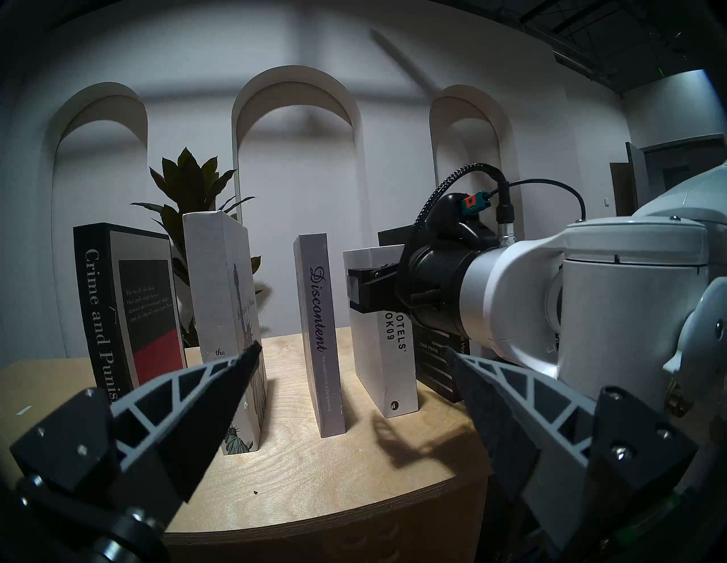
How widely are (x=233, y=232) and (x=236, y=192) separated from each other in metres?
1.412

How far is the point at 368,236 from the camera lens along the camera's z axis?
1814 millimetres

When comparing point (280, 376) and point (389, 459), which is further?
point (280, 376)

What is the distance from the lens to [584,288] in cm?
11.1

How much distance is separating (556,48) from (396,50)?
2284 mm

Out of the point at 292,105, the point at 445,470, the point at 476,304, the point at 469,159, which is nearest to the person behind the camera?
the point at 476,304

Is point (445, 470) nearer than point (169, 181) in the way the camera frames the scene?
Yes

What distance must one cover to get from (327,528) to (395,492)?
68 millimetres

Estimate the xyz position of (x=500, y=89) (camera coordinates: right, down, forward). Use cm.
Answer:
(117.0, -153.7, 198.5)

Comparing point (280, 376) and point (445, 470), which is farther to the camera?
point (280, 376)

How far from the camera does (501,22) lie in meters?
2.006

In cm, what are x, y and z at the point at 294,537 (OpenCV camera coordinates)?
(-5.4, 22.7, 20.6)

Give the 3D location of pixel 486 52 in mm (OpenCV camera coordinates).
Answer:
(1079, -1871, 1945)

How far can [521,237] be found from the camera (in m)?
2.107

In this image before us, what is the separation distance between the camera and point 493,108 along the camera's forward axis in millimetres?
2040

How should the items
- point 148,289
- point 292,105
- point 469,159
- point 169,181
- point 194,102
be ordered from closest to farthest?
point 148,289 → point 169,181 → point 194,102 → point 292,105 → point 469,159

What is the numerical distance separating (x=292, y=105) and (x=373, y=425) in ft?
6.616

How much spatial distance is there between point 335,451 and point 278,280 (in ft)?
5.231

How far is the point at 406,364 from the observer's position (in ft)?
1.133

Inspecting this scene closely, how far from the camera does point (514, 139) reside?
2028mm

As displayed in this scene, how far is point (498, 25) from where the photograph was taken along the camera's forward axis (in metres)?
1.974

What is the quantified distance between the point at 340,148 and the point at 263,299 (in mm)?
1149

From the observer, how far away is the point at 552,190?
214.4 cm
